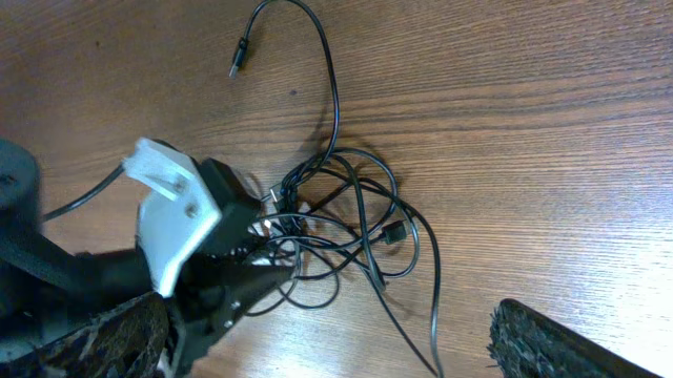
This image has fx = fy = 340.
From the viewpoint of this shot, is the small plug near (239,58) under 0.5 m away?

yep

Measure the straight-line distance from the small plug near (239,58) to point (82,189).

Around 35 cm, point to point.

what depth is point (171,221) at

It's roughly 18 cm from the lens.

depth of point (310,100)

28 cm from the camera.

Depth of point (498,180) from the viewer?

About 23 cm.

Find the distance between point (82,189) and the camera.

48 cm.

